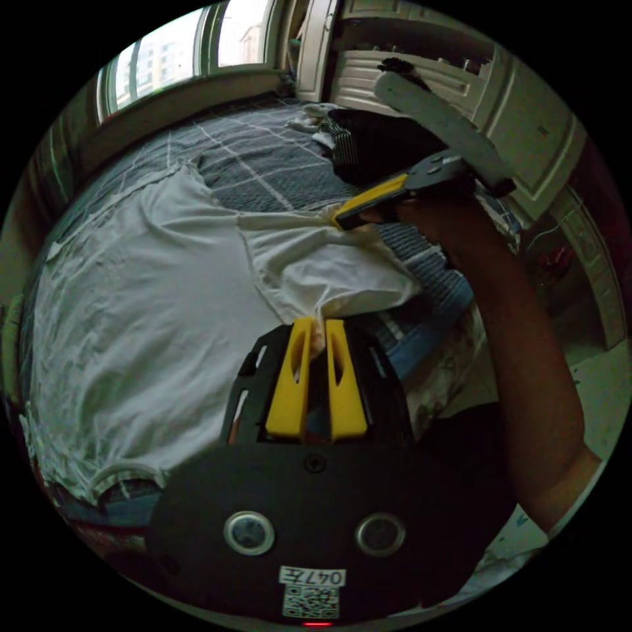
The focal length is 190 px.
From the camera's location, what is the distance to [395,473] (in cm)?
4.2

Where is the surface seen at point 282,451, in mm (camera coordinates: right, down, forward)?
(-11, 40, 50)

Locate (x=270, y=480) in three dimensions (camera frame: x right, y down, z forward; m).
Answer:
(-0.014, 0.046, 0.042)

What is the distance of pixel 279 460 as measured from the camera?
0.047m

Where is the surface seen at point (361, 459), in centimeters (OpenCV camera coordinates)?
(1.3, 4.1, 4.7)

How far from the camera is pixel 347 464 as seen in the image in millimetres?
46

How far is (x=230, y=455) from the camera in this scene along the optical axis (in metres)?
0.047

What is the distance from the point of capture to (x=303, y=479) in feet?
0.140

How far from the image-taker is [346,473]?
4.4 cm

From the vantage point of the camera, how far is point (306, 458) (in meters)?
0.048

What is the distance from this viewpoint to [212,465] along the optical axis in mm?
42

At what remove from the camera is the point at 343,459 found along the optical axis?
0.156ft
